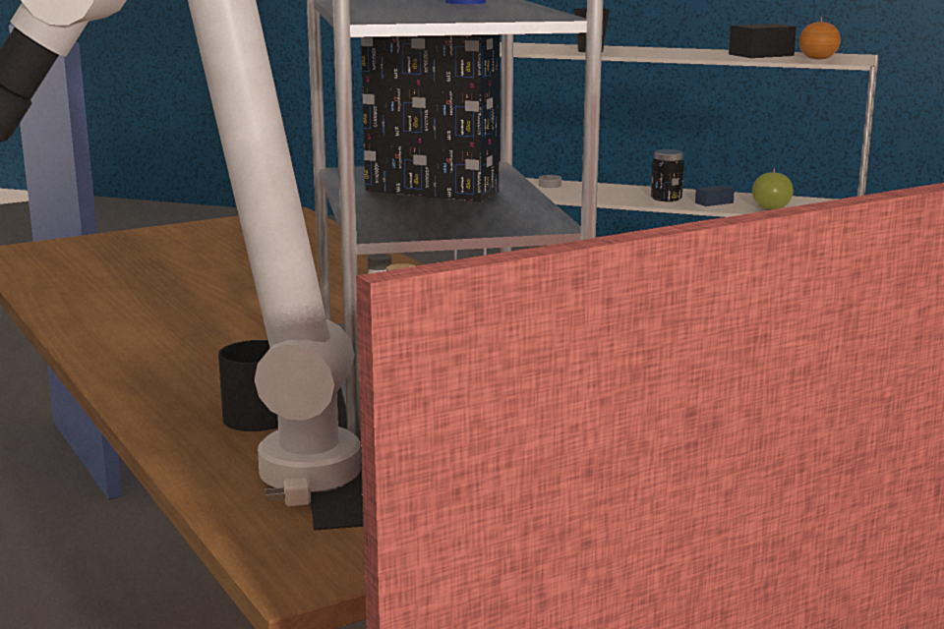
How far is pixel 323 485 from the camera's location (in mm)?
1272

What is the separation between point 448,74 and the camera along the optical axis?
57.49 inches

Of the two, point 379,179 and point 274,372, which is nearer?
point 274,372

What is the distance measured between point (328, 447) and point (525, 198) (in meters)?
0.42

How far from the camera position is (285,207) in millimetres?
1214

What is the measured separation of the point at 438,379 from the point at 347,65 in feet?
1.79

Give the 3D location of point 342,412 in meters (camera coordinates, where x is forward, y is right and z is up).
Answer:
(1.482, -0.154, -0.116)

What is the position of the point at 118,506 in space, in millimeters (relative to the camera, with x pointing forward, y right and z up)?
(2698, -766, -417)

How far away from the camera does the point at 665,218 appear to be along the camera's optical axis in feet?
15.81

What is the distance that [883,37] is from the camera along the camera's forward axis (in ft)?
14.36

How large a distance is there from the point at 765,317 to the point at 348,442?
0.54 metres

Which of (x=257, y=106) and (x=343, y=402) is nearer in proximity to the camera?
(x=257, y=106)

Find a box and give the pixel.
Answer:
(432, 115)

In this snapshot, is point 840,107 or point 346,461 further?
point 840,107

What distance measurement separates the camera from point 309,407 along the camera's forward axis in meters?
1.25

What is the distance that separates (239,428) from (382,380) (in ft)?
2.32

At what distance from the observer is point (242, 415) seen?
1427 millimetres

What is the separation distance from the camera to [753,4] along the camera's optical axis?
4.48 m
